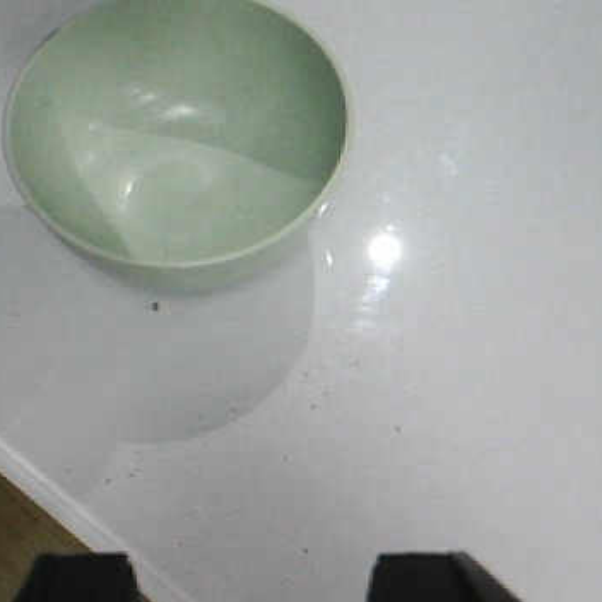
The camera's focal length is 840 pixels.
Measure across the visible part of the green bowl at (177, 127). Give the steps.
Real size ≈ 12.8 cm
Edge pixels: (5, 144), (344, 144)
Apparent size = 344 - 5 = 339 px
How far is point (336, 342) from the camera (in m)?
0.353
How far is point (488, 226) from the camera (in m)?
0.373
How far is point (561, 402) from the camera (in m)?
0.340
